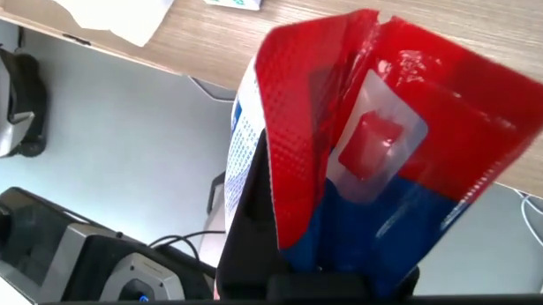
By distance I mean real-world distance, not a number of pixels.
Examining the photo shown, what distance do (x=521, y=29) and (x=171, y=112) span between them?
129.4cm

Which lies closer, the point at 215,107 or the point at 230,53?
the point at 230,53

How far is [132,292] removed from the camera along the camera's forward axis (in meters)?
0.447

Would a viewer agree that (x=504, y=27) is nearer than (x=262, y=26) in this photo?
Yes

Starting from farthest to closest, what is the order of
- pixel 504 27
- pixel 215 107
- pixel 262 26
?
pixel 215 107 → pixel 262 26 → pixel 504 27

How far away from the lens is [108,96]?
1.520 meters

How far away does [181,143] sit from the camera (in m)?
1.330

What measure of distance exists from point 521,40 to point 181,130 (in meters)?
1.242

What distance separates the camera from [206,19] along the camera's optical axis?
0.447 m

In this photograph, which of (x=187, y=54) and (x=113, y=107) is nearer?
(x=187, y=54)

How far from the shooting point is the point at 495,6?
1.007ft

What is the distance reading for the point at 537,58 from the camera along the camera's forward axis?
294mm

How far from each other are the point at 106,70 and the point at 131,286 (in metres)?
1.413

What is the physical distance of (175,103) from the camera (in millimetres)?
1352

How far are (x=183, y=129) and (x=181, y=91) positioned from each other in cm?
18.1

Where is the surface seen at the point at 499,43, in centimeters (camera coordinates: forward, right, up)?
(30.6, 24.8, 11.9)

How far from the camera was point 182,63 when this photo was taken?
464 mm

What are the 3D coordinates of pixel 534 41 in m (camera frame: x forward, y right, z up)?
(0.295, 0.275, 0.116)

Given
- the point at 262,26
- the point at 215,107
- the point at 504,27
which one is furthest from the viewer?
the point at 215,107

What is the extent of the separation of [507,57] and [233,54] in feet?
1.111

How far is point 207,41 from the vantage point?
1.464ft

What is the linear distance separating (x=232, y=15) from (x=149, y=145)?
1.123 meters

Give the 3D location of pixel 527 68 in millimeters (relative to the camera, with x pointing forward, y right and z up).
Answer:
(297, 270, 89)
